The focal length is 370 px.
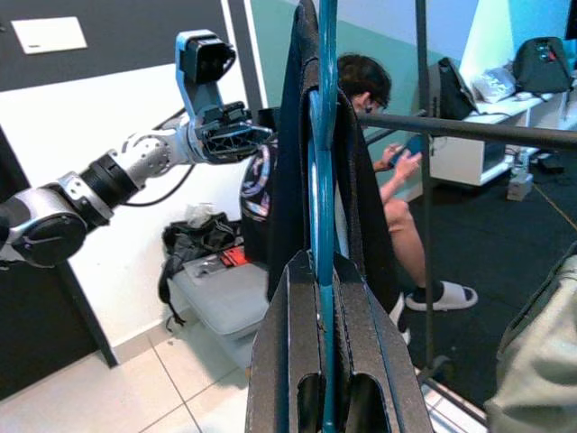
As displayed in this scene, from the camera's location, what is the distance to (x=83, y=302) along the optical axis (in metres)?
1.099

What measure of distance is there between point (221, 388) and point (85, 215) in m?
0.933

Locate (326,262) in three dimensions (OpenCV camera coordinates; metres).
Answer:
(0.009, 0.012, 0.087)

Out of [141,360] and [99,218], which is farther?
[141,360]

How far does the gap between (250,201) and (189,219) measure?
0.274m

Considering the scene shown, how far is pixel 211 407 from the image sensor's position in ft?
3.543

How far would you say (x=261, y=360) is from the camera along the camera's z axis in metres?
0.070

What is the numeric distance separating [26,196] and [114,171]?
0.083m

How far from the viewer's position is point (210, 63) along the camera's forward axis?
0.382 m

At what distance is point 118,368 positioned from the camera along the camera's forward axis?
1220 mm

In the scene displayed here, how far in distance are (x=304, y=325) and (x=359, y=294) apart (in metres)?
0.017

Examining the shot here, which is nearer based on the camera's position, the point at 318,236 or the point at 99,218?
the point at 318,236

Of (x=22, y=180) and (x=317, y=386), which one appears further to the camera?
(x=22, y=180)

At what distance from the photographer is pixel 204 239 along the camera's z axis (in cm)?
120.9

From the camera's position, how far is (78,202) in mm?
370

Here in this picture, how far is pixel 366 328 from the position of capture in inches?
2.92

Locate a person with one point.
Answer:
(417, 242)

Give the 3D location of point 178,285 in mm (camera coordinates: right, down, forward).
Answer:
(-350, 234, 1150)
